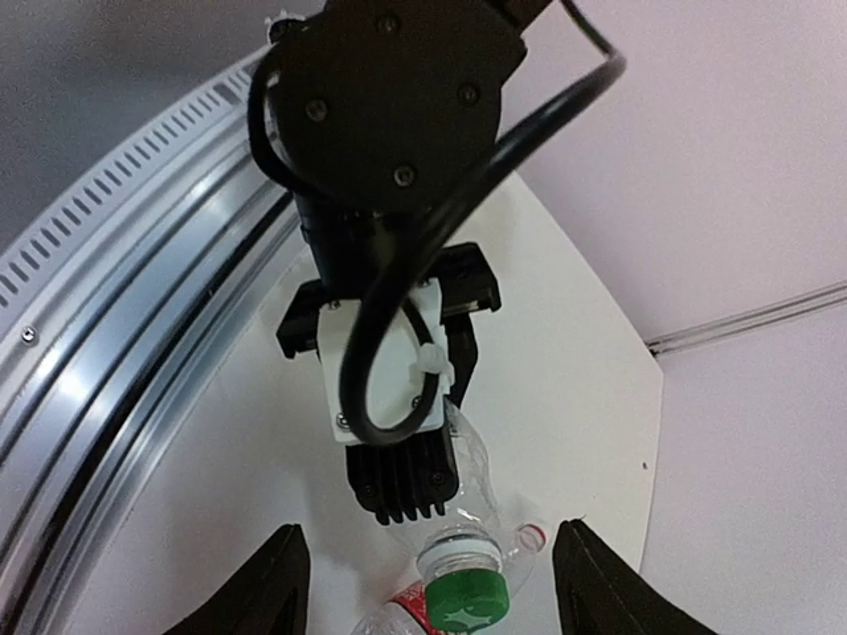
Prompt: would 20 cm of forward travel leave the gripper short of the bottle at pixel <404, 615>
(Y/N)
Response: N

Prompt: If I want the fingers aimed exactly at the green cap at pixel <466, 601>, how do I shift them without going forward?
Response: 1.2 cm right, 5.3 cm down

Prompt: At what distance from the camera does the green cap at pixel <466, 601> appear?
Response: 12.9 cm

